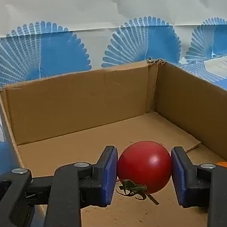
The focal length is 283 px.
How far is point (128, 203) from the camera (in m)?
0.328
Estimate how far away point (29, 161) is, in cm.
37.8
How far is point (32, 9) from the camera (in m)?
0.579
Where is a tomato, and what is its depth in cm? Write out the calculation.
Location: (144, 165)
Opposite edges: (137, 195), (151, 141)
Span in the image = √((151 - 137)² + (195 - 141)²) = 56 px
True span ≈ 3.0 cm
Distance = focal length × true span / span in the image = 283 × 3.0 / 56 = 15.2 cm
